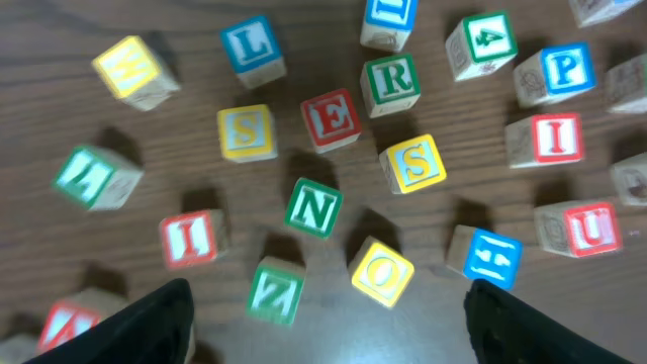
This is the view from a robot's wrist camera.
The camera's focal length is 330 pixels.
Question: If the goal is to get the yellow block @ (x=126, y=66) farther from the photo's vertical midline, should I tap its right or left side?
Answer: right

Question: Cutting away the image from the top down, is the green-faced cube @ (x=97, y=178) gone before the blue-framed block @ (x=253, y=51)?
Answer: no

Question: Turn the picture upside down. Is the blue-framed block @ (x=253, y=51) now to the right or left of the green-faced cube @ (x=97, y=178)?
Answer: left

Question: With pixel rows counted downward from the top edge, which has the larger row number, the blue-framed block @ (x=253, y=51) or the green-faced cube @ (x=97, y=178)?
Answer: the green-faced cube

